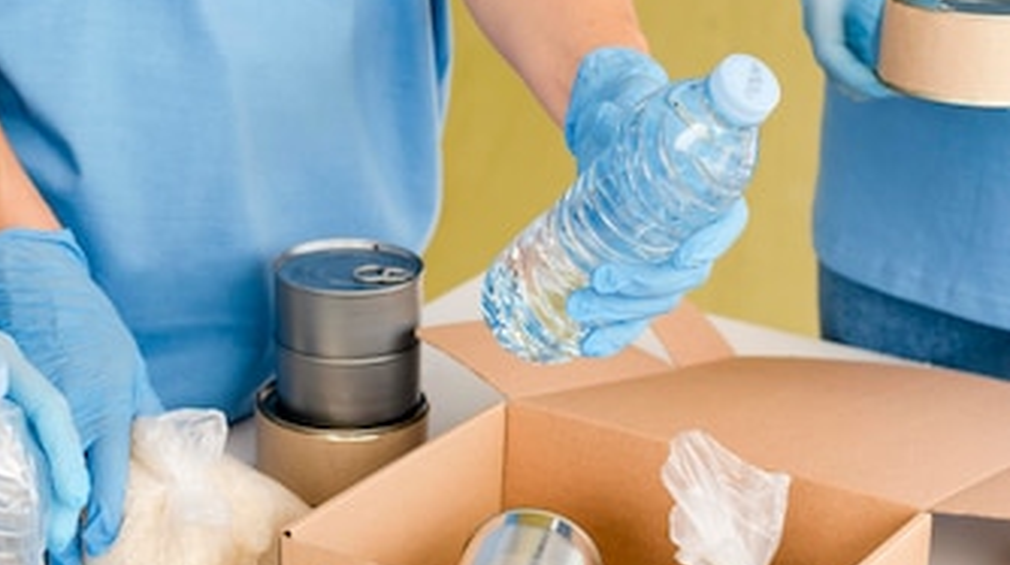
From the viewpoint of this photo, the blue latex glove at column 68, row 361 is 1.79 m away.
